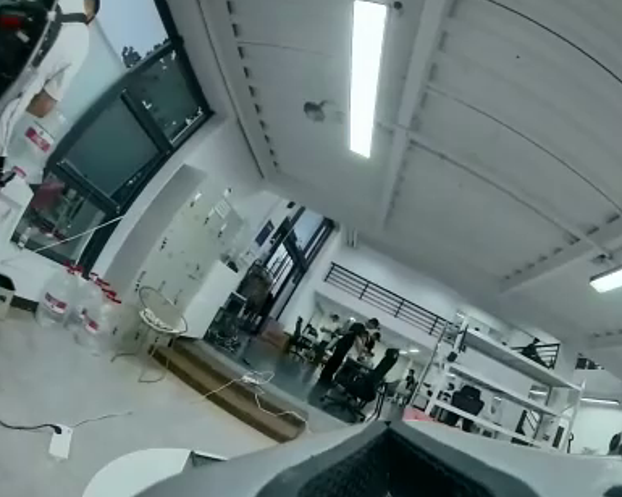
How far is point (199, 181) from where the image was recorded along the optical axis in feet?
8.352

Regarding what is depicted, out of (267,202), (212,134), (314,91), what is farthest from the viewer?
(267,202)

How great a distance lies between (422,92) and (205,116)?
8.371 feet

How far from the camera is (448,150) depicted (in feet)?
6.379

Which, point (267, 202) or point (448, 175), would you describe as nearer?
point (448, 175)

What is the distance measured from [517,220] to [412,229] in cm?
148.6

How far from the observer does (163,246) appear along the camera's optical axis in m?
2.385

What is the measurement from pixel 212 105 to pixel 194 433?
3.391m

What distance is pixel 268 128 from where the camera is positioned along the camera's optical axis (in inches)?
130.45

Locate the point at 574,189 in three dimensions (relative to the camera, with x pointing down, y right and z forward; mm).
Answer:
(-640, 2056, 1286)

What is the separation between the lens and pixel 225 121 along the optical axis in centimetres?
297.0

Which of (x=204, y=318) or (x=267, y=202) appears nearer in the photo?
(x=204, y=318)

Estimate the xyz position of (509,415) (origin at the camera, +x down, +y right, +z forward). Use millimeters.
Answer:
(3730, 4371, 3430)

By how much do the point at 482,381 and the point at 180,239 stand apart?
364.2cm

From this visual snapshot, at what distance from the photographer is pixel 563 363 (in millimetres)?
2088

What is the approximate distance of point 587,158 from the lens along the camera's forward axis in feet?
3.499

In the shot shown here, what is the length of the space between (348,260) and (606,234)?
5970 mm

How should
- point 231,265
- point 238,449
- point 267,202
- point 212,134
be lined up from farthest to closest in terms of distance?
point 267,202, point 231,265, point 212,134, point 238,449

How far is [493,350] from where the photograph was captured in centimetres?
219.1

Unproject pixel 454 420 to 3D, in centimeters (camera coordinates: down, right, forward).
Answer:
(264.1, 211.2, 268.6)

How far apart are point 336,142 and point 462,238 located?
192.6 cm

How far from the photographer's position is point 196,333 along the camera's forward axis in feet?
10.474

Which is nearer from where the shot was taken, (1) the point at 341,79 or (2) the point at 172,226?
(1) the point at 341,79
